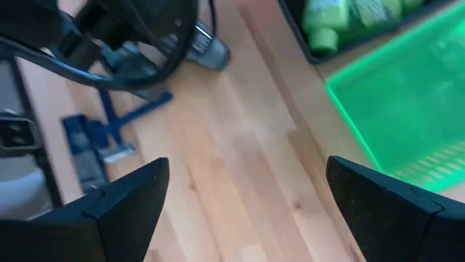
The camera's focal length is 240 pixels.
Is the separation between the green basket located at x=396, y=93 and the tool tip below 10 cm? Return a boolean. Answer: False
